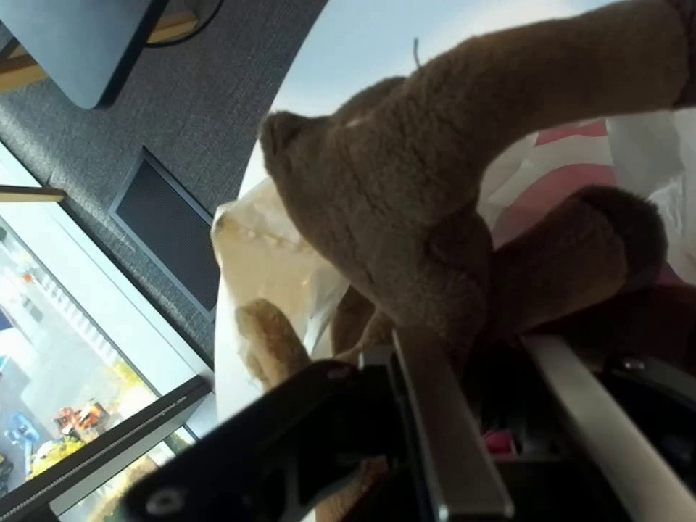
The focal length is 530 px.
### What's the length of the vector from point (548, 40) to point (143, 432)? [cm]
That's roughly 132.5 cm.

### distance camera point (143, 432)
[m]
Roughly 1.240 m from the viewpoint.

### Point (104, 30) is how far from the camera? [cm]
Somewhere near 37.7 cm.

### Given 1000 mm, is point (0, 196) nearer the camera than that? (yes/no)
no

